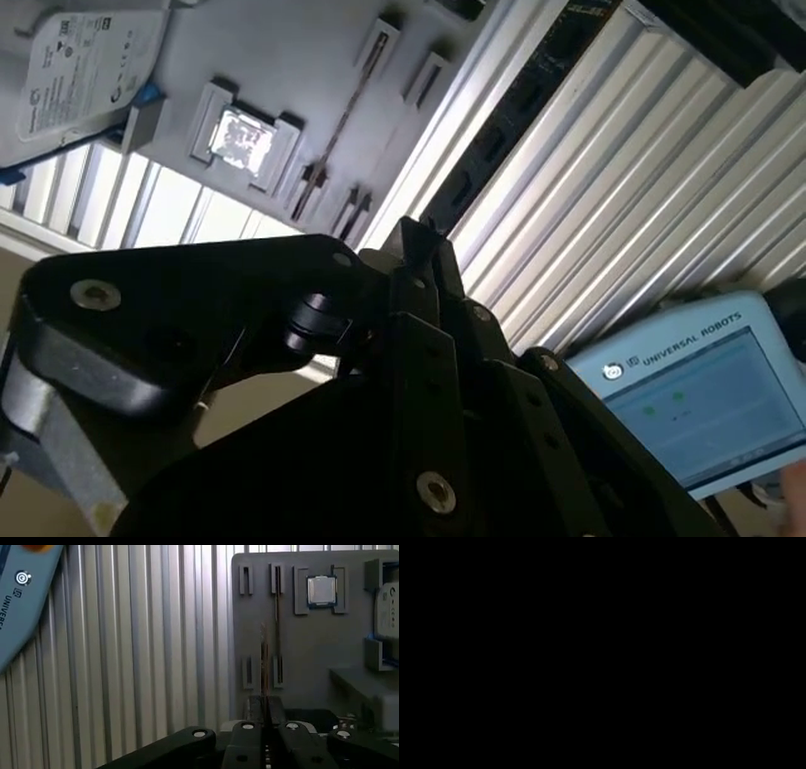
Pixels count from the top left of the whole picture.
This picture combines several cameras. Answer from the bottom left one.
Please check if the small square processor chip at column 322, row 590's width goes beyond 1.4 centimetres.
Yes

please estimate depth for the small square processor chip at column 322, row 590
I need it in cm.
Approximately 34.3 centimetres

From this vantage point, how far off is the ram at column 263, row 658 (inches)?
Approximately 14.0 inches

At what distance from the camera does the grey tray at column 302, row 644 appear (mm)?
Approximately 358 millimetres

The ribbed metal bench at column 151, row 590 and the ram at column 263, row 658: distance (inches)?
Approximately 6.2 inches

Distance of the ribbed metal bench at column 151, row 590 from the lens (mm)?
Approximately 360 millimetres

